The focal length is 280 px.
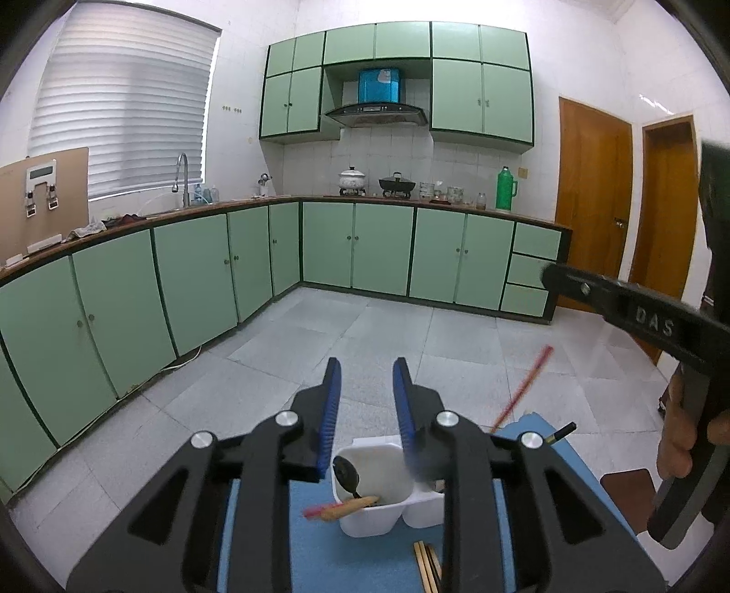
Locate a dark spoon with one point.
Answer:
(346, 475)

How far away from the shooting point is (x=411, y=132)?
2.142 m

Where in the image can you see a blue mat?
(365, 561)

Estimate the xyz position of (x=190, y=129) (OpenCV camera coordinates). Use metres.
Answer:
(-1.236, -1.183, 1.402)

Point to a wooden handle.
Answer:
(349, 507)

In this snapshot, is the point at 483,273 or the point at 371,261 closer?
the point at 483,273

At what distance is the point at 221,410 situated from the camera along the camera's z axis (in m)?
0.985

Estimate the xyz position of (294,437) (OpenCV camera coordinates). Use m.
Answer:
(-0.021, 0.041, 0.074)

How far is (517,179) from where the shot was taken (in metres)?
2.014

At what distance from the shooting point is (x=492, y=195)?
200.2 centimetres

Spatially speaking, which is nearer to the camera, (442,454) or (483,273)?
(442,454)

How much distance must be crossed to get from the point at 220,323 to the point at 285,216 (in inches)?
36.99

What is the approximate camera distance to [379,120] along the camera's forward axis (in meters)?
2.006

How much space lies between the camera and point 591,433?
85.0cm

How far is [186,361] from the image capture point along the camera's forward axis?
1.245 metres

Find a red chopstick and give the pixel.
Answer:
(525, 388)

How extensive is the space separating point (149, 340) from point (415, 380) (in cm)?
128.0

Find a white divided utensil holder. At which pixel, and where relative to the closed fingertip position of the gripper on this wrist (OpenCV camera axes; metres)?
(388, 513), offset (0.019, 0.152, 0.060)

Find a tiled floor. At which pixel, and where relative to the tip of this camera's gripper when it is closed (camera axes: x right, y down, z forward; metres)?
(388, 338), offset (0.127, 0.197, 1.521)

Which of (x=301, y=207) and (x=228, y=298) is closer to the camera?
(x=228, y=298)

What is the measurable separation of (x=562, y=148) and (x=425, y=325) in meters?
2.013

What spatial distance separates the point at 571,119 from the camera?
1606 mm

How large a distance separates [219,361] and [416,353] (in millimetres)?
1063
